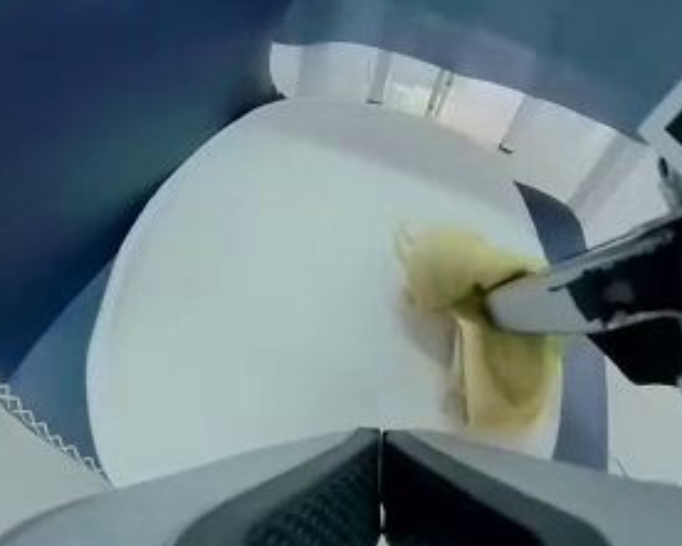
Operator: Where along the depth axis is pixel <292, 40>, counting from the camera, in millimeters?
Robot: 453mm
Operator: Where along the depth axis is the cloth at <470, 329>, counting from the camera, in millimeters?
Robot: 204mm
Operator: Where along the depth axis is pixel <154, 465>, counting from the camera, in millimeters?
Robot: 165mm
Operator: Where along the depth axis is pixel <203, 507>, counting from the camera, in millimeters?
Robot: 68mm
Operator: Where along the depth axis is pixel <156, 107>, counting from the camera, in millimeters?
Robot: 235mm
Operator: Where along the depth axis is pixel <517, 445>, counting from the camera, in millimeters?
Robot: 192mm
